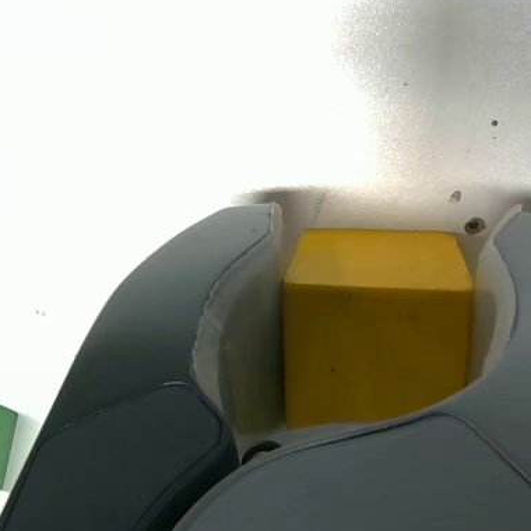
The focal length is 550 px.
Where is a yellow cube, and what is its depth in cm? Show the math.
Location: (379, 323)
Edges: (282, 329), (471, 329)
Size in pixels = 471 - 282 = 189 px
True size ≈ 3.9 cm
Depth = focal length × true size / size in pixels = 550 × 3.9 / 189 = 11.3 cm
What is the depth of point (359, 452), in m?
0.06
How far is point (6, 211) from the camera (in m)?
0.17
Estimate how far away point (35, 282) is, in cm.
17.2
